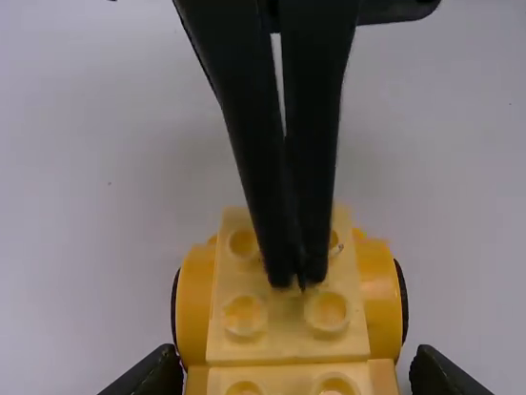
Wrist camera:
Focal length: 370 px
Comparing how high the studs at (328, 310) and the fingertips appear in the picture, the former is higher.
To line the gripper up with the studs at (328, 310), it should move 7 mm to the right and 23 mm up.
